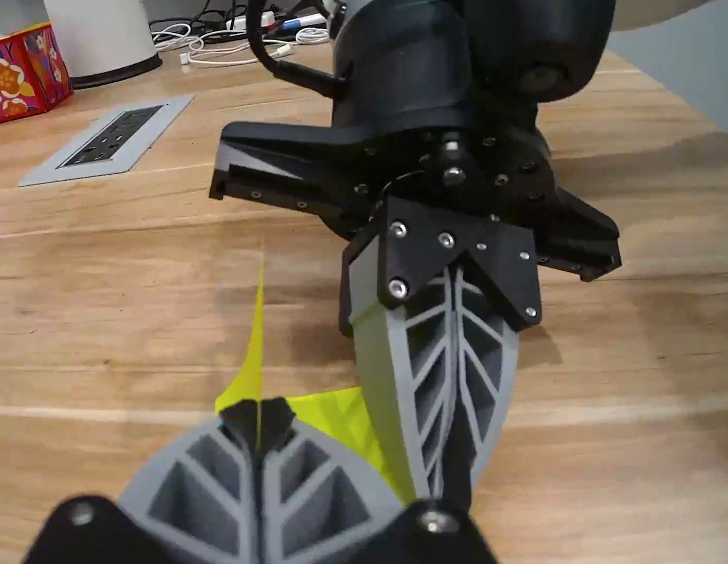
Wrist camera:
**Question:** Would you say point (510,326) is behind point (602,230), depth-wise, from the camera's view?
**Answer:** no

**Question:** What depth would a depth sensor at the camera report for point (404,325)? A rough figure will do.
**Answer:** 14 cm

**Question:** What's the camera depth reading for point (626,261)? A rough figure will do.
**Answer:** 26 cm

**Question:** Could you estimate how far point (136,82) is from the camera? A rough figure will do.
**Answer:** 72 cm

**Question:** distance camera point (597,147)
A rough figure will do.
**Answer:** 37 cm

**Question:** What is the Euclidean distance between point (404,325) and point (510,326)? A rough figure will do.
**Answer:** 3 cm

